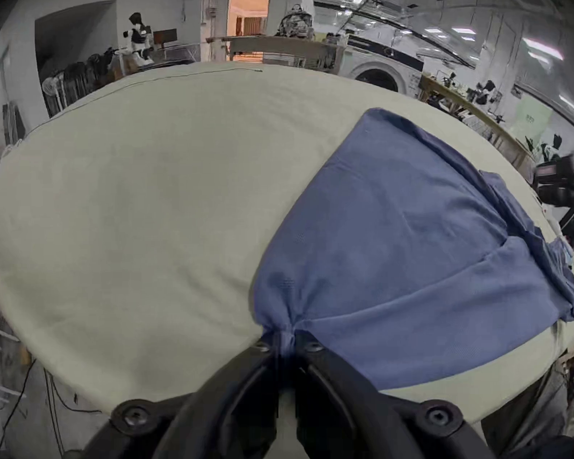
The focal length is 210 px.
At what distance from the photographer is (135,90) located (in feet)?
1.13

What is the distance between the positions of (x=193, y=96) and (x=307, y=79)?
351 mm

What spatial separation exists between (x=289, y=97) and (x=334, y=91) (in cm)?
18.1

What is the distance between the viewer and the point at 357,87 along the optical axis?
573mm

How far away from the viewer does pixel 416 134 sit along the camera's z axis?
11.89 inches

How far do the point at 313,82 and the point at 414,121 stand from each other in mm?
283

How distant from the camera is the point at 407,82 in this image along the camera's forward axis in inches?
42.85

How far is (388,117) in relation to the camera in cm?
32.4

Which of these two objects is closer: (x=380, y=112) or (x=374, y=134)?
(x=374, y=134)

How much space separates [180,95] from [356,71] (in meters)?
1.39

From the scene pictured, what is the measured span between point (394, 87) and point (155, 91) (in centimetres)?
156.6

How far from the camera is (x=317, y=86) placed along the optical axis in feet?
1.45

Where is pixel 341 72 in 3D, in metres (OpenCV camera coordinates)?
(0.384, -1.119, 1.163)

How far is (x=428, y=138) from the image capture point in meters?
0.30

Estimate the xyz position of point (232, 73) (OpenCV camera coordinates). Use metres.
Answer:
(-0.149, -0.442, 0.459)

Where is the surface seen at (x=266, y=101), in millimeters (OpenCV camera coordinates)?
(-33, -208, 293)

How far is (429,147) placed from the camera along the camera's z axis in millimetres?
292

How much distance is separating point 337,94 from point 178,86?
0.36 meters

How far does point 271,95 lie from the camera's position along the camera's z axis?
323 mm
